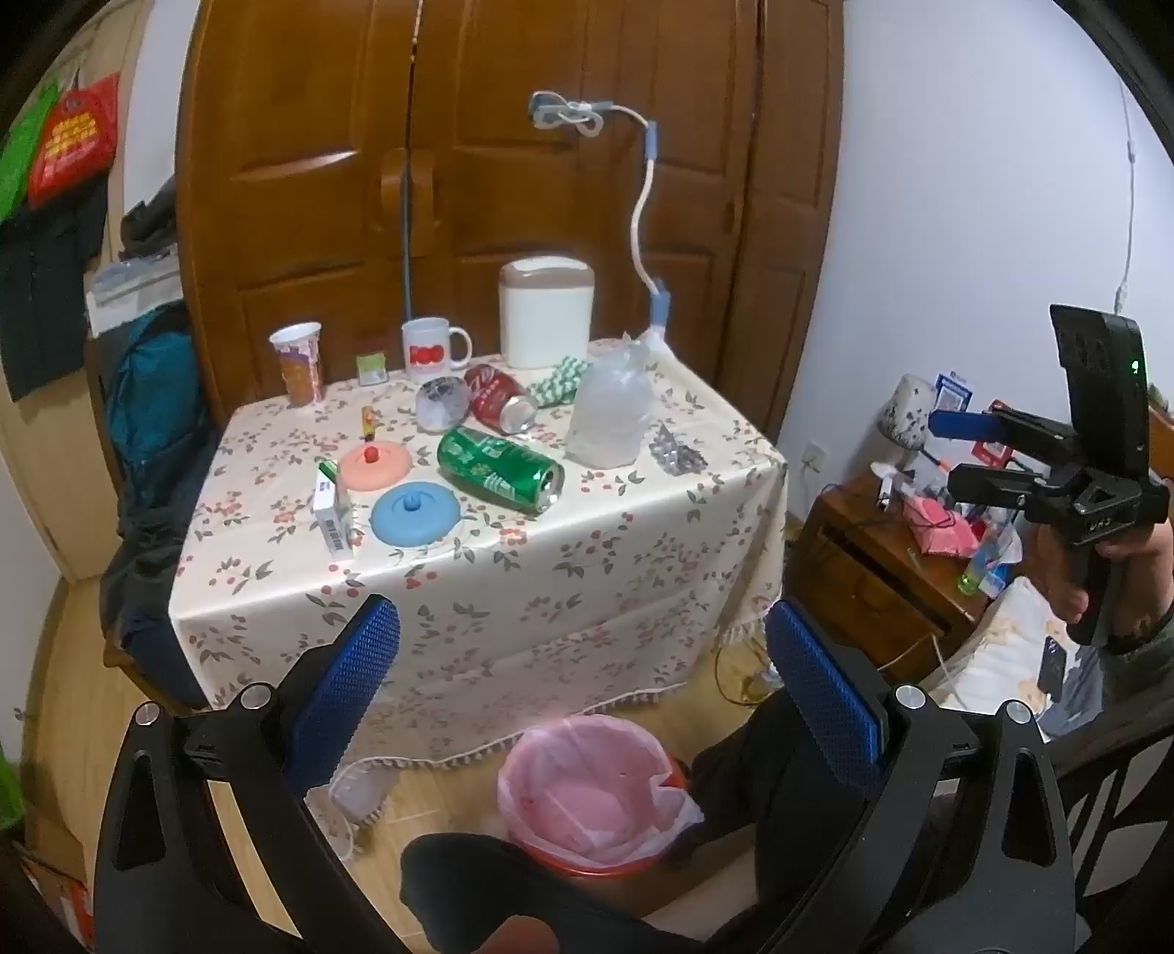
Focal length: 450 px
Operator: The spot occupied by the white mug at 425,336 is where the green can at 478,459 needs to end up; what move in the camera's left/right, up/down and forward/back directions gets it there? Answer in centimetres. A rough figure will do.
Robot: 14 centimetres left / 21 centimetres up / 19 centimetres forward
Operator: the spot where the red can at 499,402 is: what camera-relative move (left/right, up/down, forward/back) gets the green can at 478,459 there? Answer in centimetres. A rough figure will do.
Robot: 0 centimetres right / 8 centimetres up / 10 centimetres forward
